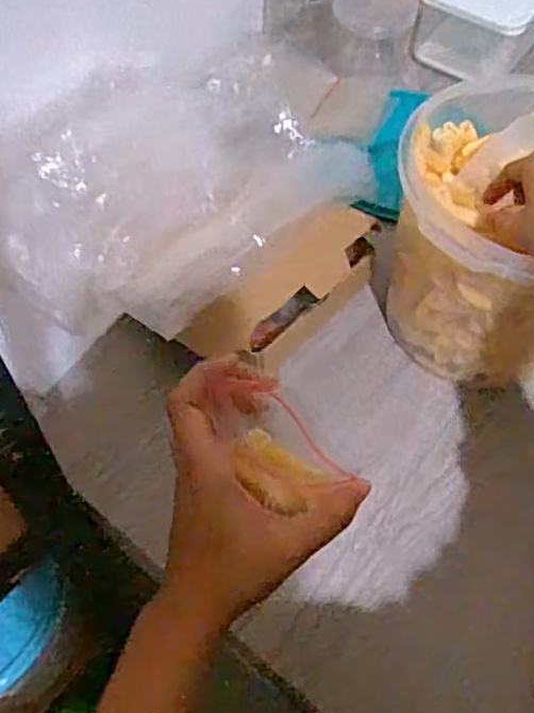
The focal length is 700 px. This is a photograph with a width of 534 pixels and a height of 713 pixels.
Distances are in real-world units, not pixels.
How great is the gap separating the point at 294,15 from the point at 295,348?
0.477 m

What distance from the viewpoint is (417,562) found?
1.784ft

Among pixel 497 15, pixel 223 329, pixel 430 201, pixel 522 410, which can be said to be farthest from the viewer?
pixel 497 15

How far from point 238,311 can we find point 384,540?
0.701ft

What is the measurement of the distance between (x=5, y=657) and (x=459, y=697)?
35.0cm

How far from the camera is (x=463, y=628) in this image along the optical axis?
52.2 centimetres

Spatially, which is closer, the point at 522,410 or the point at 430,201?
the point at 430,201

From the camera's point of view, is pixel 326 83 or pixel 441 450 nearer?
pixel 441 450

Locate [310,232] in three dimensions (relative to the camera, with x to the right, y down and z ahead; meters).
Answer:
(0.037, -0.107, 0.597)

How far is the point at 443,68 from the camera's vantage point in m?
0.879

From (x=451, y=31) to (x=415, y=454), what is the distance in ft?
2.040

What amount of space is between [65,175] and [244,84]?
197 mm

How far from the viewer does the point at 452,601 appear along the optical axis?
0.530 metres

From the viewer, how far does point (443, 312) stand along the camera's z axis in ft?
1.846

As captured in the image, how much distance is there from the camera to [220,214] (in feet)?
2.021

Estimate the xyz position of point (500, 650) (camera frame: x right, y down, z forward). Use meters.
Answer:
(0.169, 0.213, 0.512)

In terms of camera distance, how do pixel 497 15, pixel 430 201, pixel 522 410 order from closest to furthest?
pixel 430 201, pixel 522 410, pixel 497 15

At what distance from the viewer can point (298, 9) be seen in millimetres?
858

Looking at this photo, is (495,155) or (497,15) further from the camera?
(497,15)

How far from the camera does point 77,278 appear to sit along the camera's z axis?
0.578 metres

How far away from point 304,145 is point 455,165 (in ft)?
0.523

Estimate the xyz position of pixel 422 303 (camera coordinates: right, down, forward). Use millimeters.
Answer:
(130, -44, 580)

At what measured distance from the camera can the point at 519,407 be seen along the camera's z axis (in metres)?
0.622
